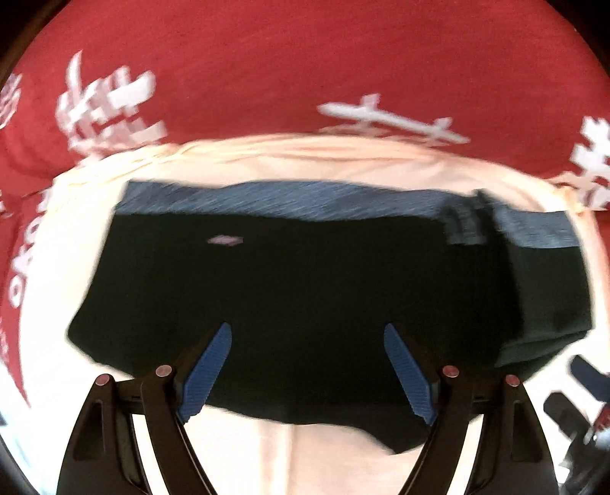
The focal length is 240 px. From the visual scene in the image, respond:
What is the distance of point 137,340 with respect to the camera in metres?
0.154

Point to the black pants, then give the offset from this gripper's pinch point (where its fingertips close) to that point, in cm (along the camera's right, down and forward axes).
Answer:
(305, 297), offset (-0.1, -0.5, 4.8)

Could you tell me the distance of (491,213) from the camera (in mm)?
164

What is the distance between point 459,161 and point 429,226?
0.146 metres

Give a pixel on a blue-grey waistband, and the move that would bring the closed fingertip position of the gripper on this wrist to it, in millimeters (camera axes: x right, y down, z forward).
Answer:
(289, 201), offset (-14, -83, 64)

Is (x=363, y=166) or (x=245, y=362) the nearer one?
(x=245, y=362)

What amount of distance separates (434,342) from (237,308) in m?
0.153

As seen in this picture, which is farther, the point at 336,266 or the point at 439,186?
the point at 439,186

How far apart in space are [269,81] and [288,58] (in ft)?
0.090

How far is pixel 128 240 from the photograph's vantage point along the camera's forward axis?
0.184 meters

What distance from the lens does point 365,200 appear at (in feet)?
0.643

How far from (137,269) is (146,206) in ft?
0.209

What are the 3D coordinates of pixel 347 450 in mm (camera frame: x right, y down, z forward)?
(34, 160, 145)

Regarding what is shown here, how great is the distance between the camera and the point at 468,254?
0.537 ft

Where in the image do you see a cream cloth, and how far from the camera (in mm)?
[266,152], 240 mm

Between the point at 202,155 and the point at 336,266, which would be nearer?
the point at 336,266

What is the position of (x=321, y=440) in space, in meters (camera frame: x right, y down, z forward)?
(0.013, 0.152, 0.153)

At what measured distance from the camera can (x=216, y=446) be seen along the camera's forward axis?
0.488 feet

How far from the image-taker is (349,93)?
0.544ft

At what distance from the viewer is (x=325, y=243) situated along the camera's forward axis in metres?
0.190
